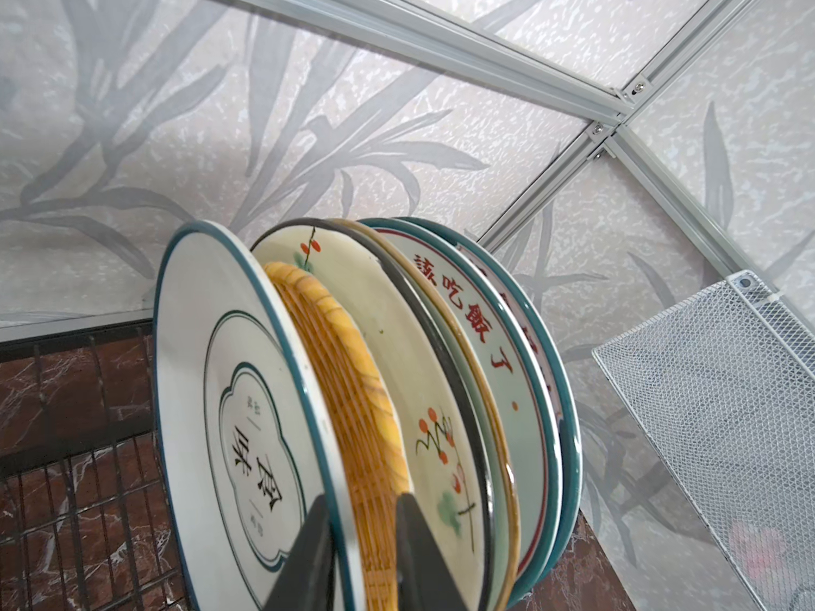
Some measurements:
TCP to the round white green-emblem plate at (243, 422) along tool axis ... 5.5 cm
L/R of the round white green-emblem plate at (243, 422) w.r.t. gripper ... left
